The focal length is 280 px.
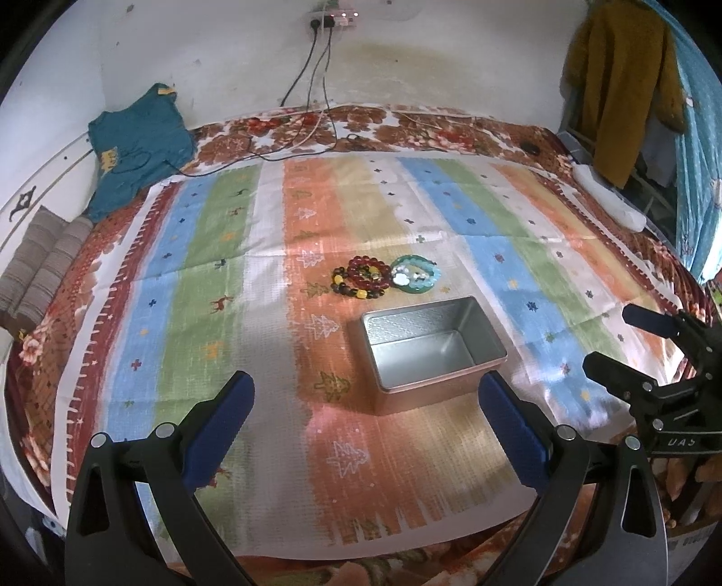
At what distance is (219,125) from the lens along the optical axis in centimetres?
77.6

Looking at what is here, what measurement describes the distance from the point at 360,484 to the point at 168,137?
3.438ft

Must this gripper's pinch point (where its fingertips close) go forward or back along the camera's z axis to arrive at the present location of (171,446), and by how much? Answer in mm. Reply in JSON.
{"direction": "back", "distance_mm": 73}

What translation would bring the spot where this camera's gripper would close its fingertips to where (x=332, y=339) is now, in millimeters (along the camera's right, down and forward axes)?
(-40, 16, 203)

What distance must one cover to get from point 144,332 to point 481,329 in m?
0.454

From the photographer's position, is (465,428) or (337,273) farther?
(337,273)

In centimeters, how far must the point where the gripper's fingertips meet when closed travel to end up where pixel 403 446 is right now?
16.9

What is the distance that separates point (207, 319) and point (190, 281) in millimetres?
91

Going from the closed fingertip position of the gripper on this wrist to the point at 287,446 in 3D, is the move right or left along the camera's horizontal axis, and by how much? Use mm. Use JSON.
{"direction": "left", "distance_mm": 76}

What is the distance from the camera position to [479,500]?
0.644ft

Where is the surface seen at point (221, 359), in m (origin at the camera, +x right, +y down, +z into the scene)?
(-0.174, 0.075, 0.296)

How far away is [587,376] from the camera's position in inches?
4.83

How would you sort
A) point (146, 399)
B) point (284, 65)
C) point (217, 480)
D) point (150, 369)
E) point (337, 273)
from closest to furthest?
point (217, 480), point (146, 399), point (150, 369), point (337, 273), point (284, 65)

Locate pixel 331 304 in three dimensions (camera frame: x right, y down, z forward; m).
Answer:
(-0.045, 0.010, 0.370)

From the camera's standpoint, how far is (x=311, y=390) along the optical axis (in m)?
0.278

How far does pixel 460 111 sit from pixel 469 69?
8.02 inches

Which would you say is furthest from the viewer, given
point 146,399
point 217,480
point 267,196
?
point 267,196

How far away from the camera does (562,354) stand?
0.332m

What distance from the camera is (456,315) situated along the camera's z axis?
0.327 metres

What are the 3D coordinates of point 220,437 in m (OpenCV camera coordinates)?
(-0.049, 0.047, 0.076)

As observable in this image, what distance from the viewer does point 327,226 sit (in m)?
0.483

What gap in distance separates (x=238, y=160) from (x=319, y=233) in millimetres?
446

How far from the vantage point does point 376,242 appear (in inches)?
18.09

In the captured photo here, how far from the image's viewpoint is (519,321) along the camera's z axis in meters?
0.367

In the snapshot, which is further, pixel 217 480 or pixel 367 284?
pixel 367 284

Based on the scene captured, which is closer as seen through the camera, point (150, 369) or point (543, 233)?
point (150, 369)

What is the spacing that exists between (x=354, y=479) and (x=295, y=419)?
0.274ft
